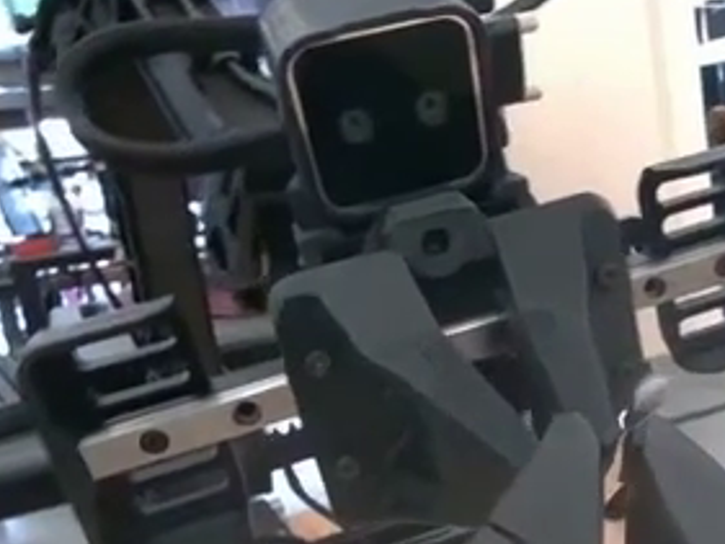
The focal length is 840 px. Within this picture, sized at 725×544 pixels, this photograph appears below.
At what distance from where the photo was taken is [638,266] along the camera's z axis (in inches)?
7.81

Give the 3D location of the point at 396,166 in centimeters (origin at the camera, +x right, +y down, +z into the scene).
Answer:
(0.9, -2.5, 20.4)

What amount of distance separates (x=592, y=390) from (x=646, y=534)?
7.6cm

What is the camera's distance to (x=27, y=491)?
87.3 centimetres

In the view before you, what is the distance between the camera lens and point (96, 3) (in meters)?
0.465

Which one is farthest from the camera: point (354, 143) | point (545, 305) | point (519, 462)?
point (354, 143)

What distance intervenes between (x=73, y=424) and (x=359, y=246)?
0.073 meters

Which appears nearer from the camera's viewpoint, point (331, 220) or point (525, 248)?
point (525, 248)

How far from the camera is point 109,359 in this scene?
192mm

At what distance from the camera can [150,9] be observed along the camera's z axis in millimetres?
440

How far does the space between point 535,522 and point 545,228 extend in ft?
0.384

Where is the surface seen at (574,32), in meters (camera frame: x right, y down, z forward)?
(0.122, -0.138, 0.473)

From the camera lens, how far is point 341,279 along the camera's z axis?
176 millimetres

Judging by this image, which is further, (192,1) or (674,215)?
(192,1)

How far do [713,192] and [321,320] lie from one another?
103mm

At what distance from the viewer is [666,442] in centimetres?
9.1

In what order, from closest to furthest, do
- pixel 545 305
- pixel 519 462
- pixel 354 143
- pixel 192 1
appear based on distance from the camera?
pixel 519 462, pixel 545 305, pixel 354 143, pixel 192 1

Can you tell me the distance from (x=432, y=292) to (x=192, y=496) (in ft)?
0.238

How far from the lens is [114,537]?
19.8 centimetres

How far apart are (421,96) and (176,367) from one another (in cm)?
8.3

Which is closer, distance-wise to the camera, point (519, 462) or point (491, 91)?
point (519, 462)

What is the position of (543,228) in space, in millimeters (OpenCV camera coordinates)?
(40, -10, 182)

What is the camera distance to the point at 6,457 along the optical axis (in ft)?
2.919
